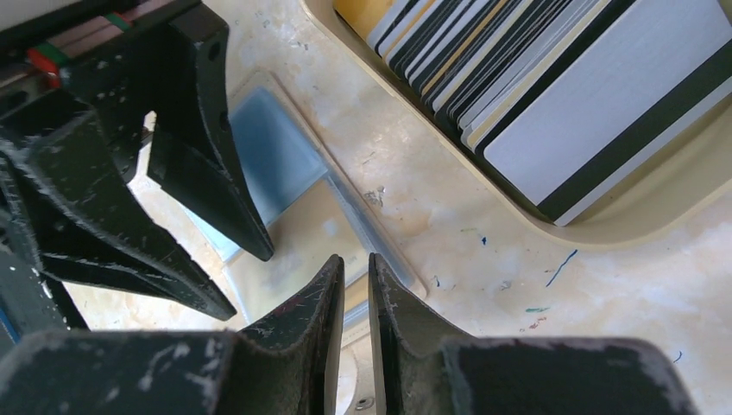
Measured along the approach axis, the fingertips are short of the tan tray at (674, 185) by 19 mm.
The horizontal offset in the image from the tool tip to the tan tray at (674, 185) is 124 mm to the right.
